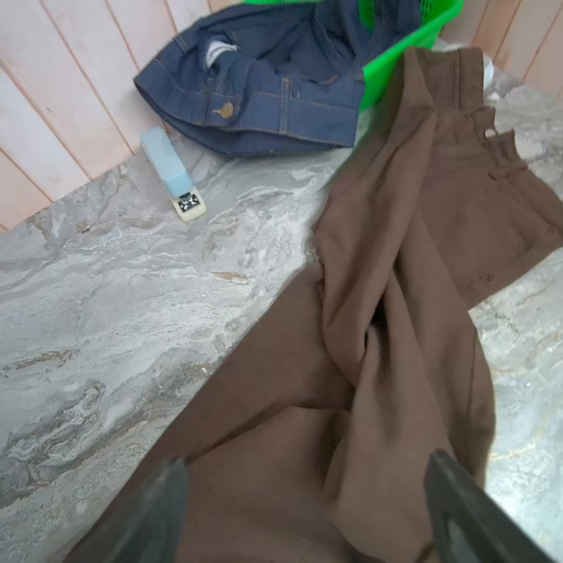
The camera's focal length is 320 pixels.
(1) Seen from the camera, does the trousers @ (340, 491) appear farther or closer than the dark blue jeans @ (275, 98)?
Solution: closer
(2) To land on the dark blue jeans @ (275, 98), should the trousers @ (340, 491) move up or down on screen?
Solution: up
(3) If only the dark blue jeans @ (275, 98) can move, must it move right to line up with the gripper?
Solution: Yes.
